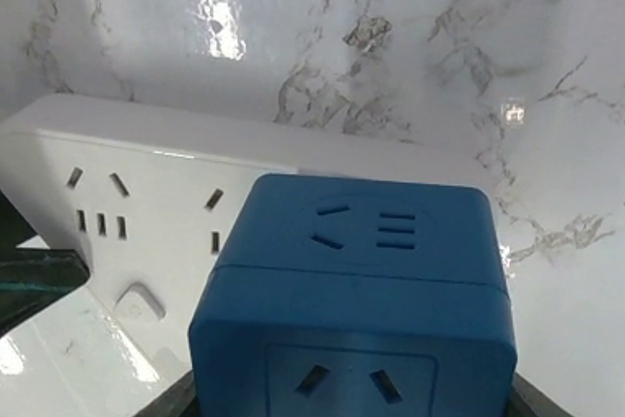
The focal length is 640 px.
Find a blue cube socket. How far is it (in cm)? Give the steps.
Position in the image: (354, 339)
Endpoints: (191, 343), (513, 366)
Span in the image = √((513 - 191)² + (366 - 343)²) = 323 px
Actual span ≈ 5.8 cm
Depth = focal length · actual span / span in the image = 640 · 5.8 / 323 = 11.5 cm
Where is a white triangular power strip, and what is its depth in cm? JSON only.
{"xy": [129, 184], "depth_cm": 18.4}
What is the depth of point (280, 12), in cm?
17.6
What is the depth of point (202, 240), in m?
0.192
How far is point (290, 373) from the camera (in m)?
0.117
